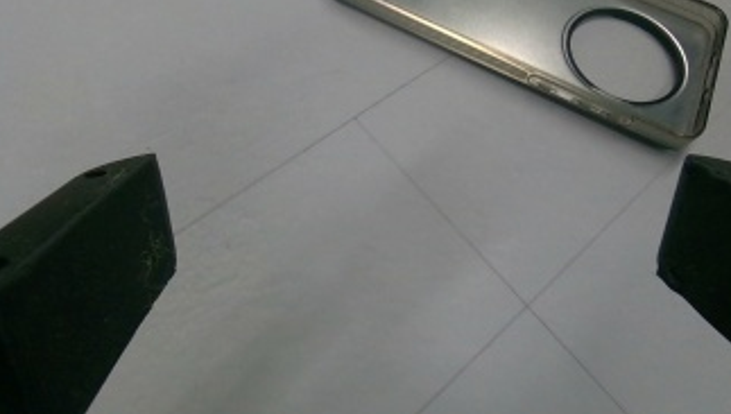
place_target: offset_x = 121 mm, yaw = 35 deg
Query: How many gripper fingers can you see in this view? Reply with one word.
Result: Two
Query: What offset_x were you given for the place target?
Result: 121 mm
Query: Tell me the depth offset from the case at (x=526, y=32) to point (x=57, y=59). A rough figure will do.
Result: around -3 cm
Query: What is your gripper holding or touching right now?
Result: Nothing, it's empty
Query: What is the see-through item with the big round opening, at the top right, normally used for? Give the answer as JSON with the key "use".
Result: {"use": "protecting a phone from scratches and drops"}
